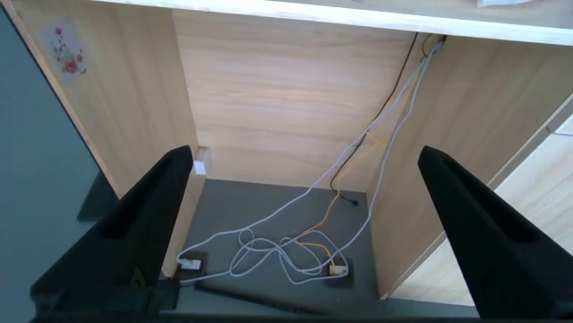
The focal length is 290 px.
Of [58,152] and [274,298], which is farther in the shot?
[58,152]

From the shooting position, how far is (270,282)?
3.621 ft

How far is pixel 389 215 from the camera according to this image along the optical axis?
1.074 metres

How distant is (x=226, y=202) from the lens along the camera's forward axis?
4.259ft

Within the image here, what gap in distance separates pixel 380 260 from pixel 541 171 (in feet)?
2.271

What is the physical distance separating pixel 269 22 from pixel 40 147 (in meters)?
1.285

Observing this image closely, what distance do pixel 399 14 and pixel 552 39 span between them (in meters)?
0.170

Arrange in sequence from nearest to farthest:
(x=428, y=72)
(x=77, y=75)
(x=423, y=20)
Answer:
(x=423, y=20) < (x=77, y=75) < (x=428, y=72)

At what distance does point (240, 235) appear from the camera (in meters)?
1.208

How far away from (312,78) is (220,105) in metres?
0.338

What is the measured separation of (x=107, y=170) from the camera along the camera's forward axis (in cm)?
63.0

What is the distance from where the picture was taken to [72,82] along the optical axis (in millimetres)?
500

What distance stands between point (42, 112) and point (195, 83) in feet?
3.577

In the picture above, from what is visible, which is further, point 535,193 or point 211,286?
point 211,286

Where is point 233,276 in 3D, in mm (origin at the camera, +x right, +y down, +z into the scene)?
(-205, 398, 1107)

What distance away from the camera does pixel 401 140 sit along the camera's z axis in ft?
3.328

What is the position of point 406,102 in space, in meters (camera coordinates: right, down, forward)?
(0.388, -0.217, 0.985)

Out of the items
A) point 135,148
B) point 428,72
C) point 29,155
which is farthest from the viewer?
point 29,155

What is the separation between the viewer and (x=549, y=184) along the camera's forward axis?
55.8 centimetres

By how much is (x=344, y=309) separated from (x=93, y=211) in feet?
3.493

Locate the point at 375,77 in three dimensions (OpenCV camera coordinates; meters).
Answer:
(0.273, -0.286, 0.943)

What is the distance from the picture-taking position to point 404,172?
3.217 ft

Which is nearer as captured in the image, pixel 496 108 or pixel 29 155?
pixel 496 108
